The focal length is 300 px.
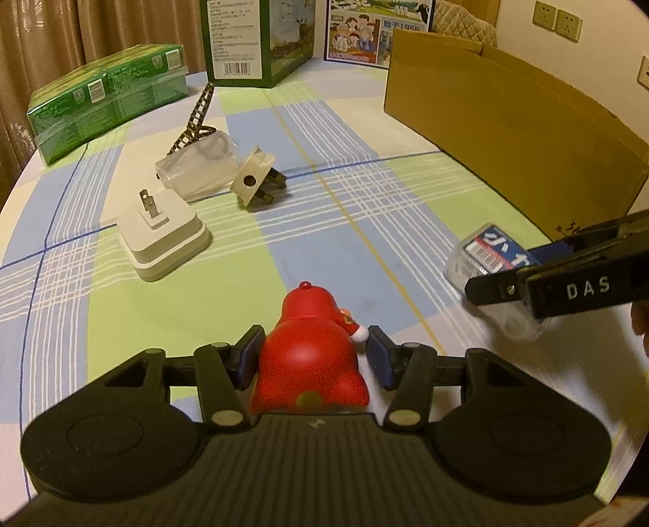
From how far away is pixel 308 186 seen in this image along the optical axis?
0.886 ft

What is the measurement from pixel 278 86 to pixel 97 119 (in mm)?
298

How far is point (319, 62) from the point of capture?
22.44 inches

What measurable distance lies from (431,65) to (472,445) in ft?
1.189

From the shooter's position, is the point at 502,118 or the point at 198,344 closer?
the point at 198,344

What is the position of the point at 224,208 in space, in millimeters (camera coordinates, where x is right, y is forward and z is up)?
(-79, 248, 43)

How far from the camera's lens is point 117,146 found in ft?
1.060

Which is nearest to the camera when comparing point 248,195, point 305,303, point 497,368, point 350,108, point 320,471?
point 320,471

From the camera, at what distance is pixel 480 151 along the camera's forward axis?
0.279 m

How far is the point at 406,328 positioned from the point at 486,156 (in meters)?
0.219

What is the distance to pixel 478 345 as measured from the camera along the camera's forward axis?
17.0 centimetres

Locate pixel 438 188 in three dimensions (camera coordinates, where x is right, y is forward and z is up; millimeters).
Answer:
(121, 279, 69)

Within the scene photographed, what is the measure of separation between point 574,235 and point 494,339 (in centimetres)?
10.0

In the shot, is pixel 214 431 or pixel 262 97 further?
pixel 262 97

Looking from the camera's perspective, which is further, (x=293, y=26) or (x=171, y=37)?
(x=171, y=37)

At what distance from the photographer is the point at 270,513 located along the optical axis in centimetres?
3.6

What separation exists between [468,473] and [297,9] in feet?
2.091

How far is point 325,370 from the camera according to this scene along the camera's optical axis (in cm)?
11.4

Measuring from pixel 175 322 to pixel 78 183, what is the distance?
0.255m

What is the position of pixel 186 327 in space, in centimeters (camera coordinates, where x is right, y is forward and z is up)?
(-8.2, 17.4, -4.3)

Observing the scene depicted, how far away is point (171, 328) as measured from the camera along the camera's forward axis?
0.173 meters

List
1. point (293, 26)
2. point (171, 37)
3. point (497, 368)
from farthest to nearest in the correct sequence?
point (171, 37) → point (293, 26) → point (497, 368)

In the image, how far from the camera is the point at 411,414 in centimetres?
6.2
